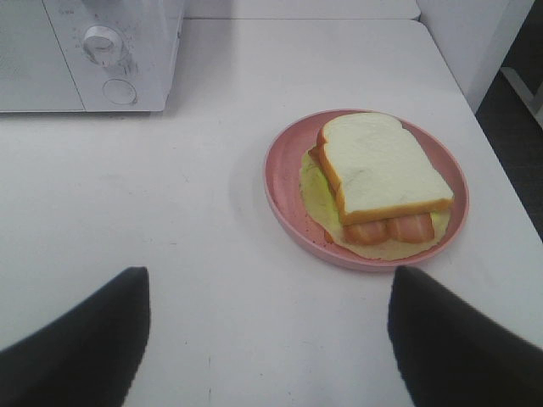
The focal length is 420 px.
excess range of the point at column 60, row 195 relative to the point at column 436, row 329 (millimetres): 351
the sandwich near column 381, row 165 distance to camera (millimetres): 414
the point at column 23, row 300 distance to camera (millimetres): 369
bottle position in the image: Not in frame.
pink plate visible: Yes.
